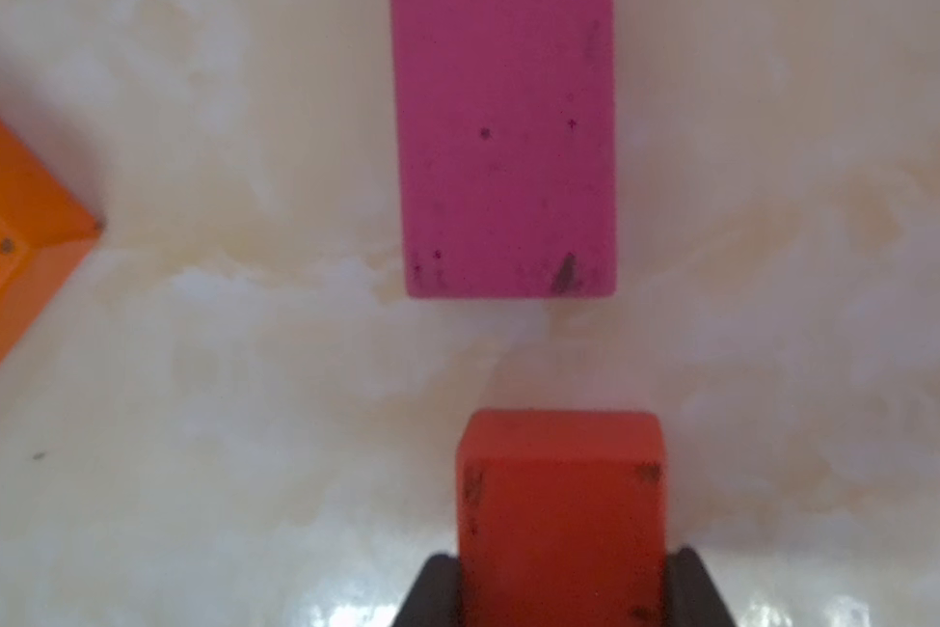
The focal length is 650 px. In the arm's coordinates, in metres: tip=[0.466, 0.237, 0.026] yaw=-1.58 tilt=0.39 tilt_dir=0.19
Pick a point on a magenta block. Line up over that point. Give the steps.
Magenta block: pixel (502, 38)
Where the gripper would land: (551, 590)
Error right in the picture ≈ -0.007 m
Error up in the picture ≈ 0.073 m
Picture right, in the arm's axes = (cos(yaw), sin(yaw)) = (cos(-1.58), sin(-1.58)) = (-0.009, -1.000)
Picture up, in the arm's axes = (-sin(yaw), cos(yaw)) = (1.000, -0.009)
Move = error right × picture right + error up × picture up = -0.007 × (-0.009, -1.000) + 0.073 × (1.000, -0.009) = (0.073, 0.006) m
Goal = tip + move = (0.466, 0.237) + (0.073, 0.006) = (0.539, 0.243) m
Distance to move = √(0.073² + 0.006²) = 0.073 m
Lined up already (within 0.02 m)? 0.073 ≥ 0.02, so no
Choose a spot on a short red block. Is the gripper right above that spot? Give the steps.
Short red block: pixel (562, 511)
Where the gripper would land: (551, 590)
Error right in the picture ≈ 0.002 m
Error up in the picture ≈ 0.015 m
Picture right, in the arm's axes = (cos(yaw), sin(yaw)) = (cos(-1.58), sin(-1.58)) = (-0.009, -1.000)
Picture up, in the arm's axes = (-sin(yaw), cos(yaw)) = (1.000, -0.009)
Move = error right × picture right + error up × picture up = 0.002 × (-0.009, -1.000) + 0.015 × (1.000, -0.009) = (0.015, -0.002) m
Goal = tip + move = (0.466, 0.237) + (0.015, -0.002) = (0.481, 0.235) m
Distance to move = √(0.015² + (-0.002)²) = 0.015 m
Lined up (within 0.02 m)? 0.015 < 0.02, so yes
